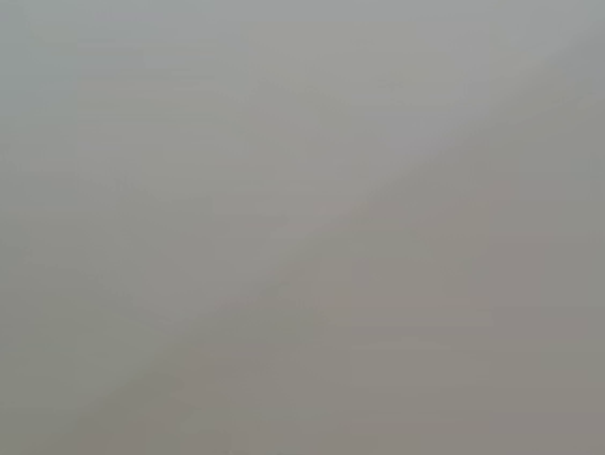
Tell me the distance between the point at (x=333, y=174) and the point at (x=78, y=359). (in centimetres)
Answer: 13.8
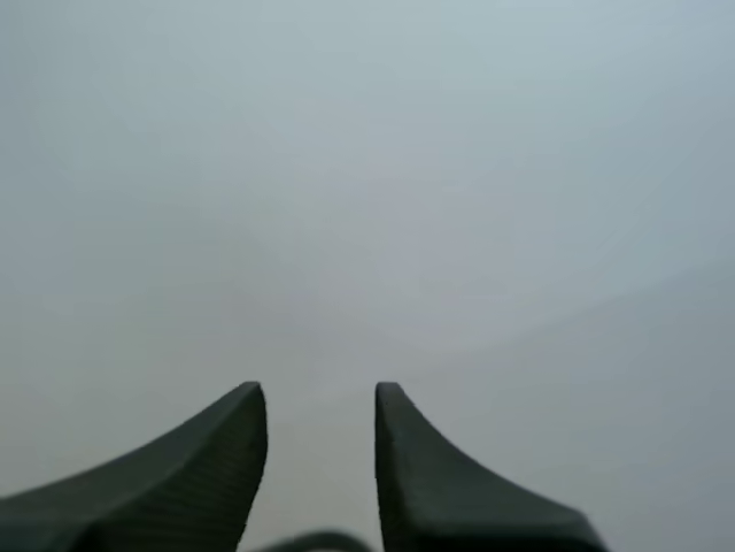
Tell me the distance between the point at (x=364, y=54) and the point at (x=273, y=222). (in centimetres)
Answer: 11.4
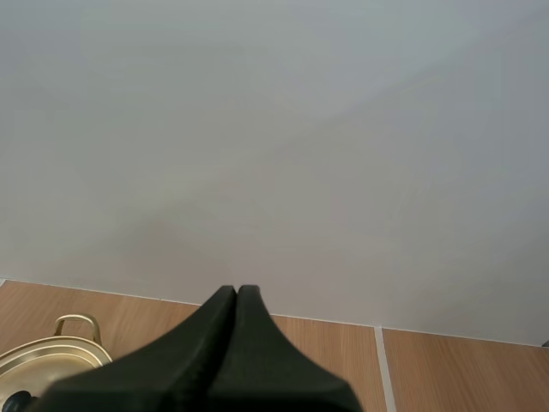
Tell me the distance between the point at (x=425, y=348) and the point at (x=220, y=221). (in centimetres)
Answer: 36.6
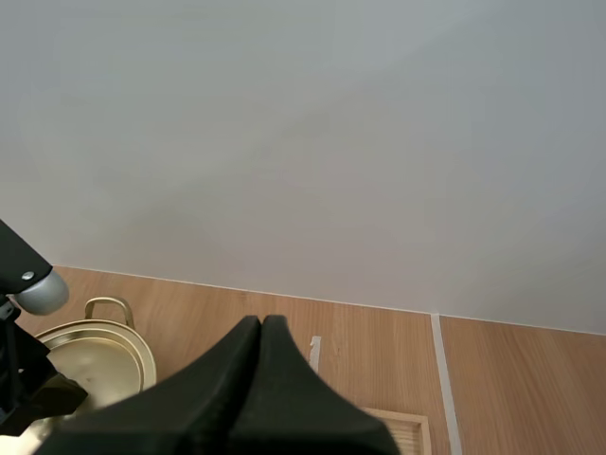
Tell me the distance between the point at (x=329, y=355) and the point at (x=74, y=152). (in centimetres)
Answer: 38.1
